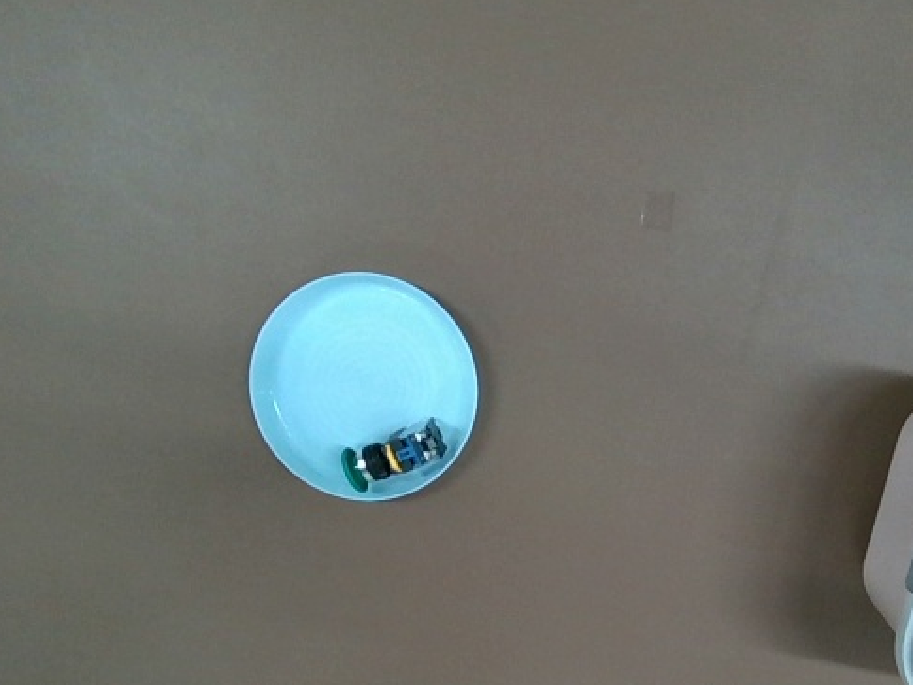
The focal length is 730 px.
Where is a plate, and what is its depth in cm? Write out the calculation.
Position in the image: (359, 359)
Endpoints: (281, 303), (446, 469)
Size in the image = √((446 - 281)² + (469 - 303)²) = 234 px
Real size ≈ 18.6 cm
Depth = focal length × real size / size in the image = 730 × 18.6 / 234 = 58.0 cm
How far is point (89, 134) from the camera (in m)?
0.57
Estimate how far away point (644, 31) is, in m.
0.54
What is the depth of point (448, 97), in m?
0.56
